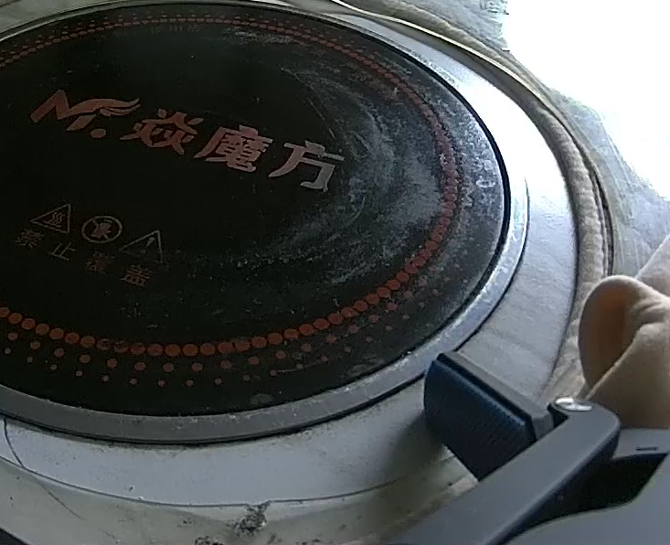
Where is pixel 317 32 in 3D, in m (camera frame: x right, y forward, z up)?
(-0.006, 0.292, 0.106)

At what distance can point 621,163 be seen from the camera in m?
0.242

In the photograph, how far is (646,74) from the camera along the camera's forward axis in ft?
0.995

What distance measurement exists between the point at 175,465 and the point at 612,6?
1.188 feet

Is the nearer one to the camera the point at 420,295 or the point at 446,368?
the point at 446,368

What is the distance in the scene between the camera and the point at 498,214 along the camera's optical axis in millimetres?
217

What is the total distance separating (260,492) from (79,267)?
0.082 metres

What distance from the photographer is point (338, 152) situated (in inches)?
9.06

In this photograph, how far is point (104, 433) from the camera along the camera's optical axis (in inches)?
5.62

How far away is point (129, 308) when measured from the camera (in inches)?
6.68

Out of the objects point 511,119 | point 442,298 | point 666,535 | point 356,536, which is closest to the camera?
point 666,535

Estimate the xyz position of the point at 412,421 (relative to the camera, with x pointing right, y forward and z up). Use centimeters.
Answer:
(1.9, 15.7, -3.5)

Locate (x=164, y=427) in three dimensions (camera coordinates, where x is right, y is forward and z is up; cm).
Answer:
(-3.7, 14.7, -3.5)

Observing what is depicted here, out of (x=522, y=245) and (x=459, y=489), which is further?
(x=522, y=245)

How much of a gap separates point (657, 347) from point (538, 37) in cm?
23.3

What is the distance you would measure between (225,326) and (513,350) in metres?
0.075

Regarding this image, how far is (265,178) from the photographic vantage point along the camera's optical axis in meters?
0.214

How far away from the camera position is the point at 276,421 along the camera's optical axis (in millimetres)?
153

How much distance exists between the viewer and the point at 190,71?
257 millimetres

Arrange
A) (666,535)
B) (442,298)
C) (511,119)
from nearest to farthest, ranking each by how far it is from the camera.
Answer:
(666,535)
(442,298)
(511,119)

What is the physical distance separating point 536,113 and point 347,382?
154mm

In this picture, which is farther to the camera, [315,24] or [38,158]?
[315,24]

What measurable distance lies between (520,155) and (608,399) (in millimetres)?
136
